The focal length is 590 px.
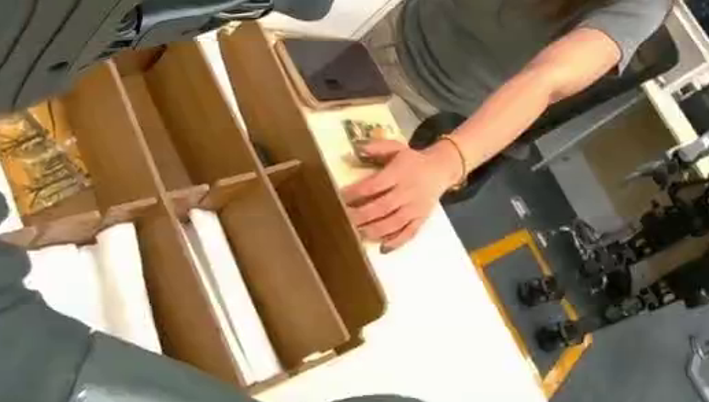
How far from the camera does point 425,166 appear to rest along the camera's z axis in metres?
0.548

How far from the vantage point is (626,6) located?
64.7 centimetres

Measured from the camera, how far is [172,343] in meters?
0.287

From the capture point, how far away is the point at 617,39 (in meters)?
0.642
